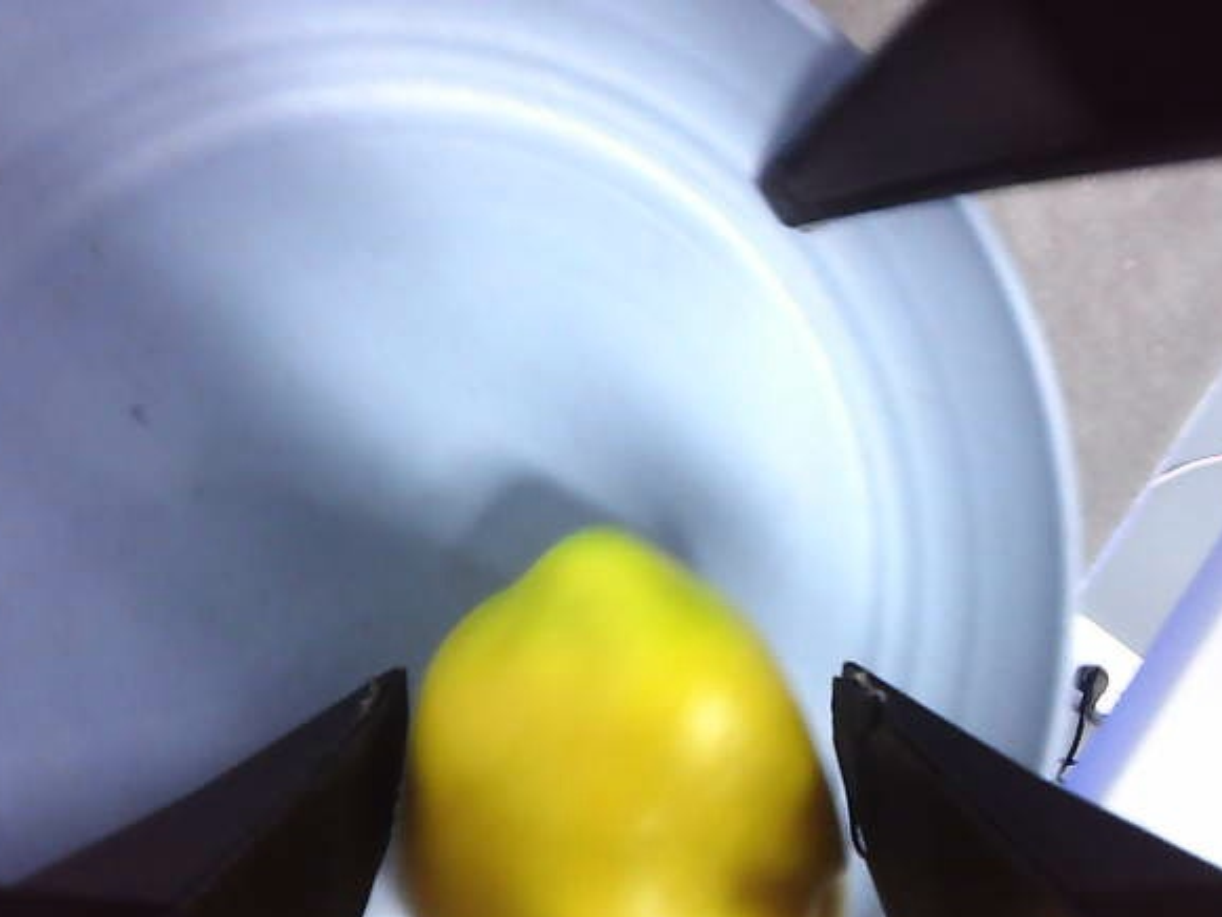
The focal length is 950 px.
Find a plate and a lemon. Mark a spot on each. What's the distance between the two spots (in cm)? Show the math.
Plate: at (314, 358), depth ≈ 17.4 cm
Lemon: at (619, 791), depth ≈ 10.8 cm
Offset in the image plane ≈ 8.1 cm
Depth offset = 17.4 - 10.8 = 6.6 cm
Total distance = √(offset in the image plane² + depth offset²) = √(8.1² + 6.6²) = 10.4 cm
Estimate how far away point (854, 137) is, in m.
0.138
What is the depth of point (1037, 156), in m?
0.118
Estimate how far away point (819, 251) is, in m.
0.188
